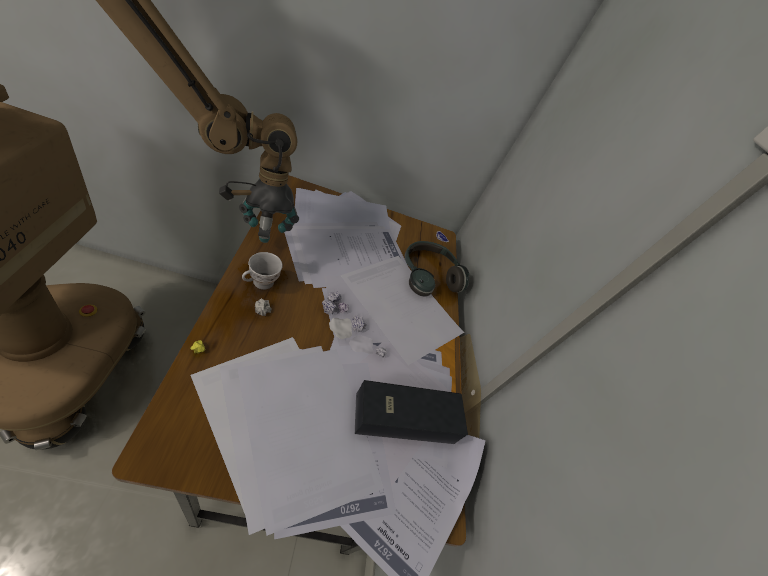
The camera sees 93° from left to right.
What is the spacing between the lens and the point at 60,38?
1.005 metres

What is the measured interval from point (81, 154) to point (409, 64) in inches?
45.97

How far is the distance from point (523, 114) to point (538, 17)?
0.727 ft

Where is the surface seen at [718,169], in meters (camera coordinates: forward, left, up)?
(0.440, -0.403, 0.143)

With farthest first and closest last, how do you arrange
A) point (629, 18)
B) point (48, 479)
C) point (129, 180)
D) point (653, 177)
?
point (129, 180), point (48, 479), point (629, 18), point (653, 177)

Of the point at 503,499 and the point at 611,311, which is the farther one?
the point at 503,499

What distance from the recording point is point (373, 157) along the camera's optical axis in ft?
3.803

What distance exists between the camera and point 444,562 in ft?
2.523

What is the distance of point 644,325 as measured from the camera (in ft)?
1.558

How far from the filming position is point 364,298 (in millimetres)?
945

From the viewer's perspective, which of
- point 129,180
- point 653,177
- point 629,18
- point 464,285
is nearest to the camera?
point 653,177

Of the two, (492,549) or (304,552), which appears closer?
(492,549)

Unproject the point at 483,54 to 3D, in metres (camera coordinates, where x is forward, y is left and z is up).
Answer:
(0.923, -0.251, 0.589)

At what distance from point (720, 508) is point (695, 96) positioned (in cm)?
51.0

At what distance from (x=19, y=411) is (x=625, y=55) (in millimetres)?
1640

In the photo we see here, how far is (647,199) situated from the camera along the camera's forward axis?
1.745 feet

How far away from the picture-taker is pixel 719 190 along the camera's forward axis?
0.419 meters

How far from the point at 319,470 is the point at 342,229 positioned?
0.658m

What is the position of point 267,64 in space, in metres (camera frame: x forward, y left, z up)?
(0.995, 0.317, 0.608)

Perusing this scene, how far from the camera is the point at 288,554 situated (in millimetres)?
1170

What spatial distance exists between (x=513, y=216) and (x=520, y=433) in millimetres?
534

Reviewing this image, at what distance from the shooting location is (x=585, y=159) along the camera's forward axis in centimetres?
70.9

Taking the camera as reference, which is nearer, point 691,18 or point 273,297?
point 691,18
